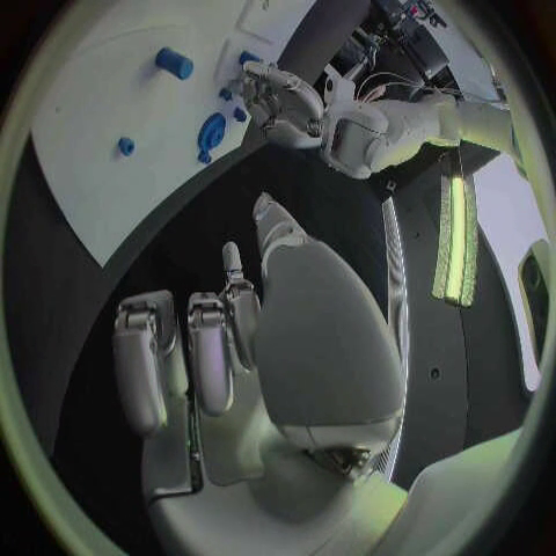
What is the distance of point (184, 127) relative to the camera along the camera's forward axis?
0.534ft

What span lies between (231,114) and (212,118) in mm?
60

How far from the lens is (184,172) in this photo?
23.4 centimetres

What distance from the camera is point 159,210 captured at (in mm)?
252

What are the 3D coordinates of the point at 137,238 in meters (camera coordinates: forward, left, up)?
(0.222, 0.256, 0.060)

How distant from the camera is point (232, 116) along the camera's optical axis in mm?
239

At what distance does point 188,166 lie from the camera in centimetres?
23.3

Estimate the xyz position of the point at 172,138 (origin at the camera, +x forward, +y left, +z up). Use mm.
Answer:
(155, 141, 155)

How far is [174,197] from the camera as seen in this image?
0.28 meters

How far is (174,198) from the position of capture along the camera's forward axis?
0.28 meters

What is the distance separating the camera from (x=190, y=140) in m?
0.19

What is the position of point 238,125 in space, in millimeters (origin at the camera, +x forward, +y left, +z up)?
(282, 81, 276)

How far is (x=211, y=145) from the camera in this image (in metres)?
0.23
